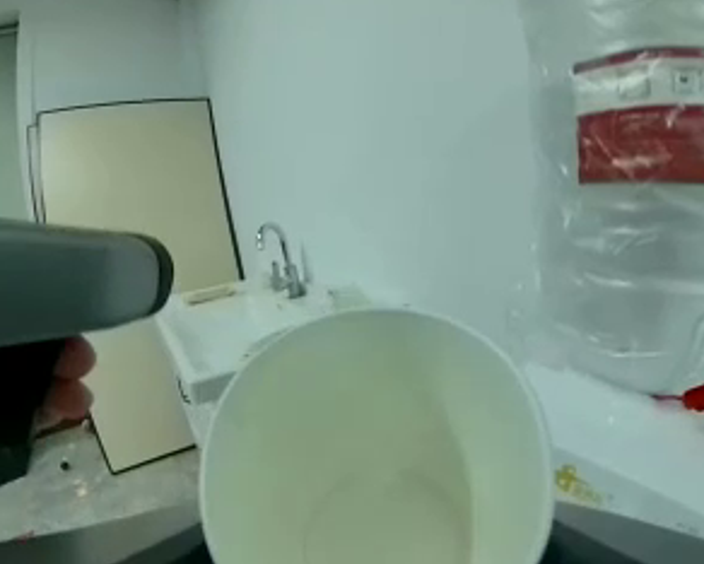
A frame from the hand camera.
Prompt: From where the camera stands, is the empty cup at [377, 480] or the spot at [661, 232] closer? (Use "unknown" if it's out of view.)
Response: The empty cup at [377, 480].

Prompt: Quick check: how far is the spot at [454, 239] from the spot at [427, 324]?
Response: 609 mm.

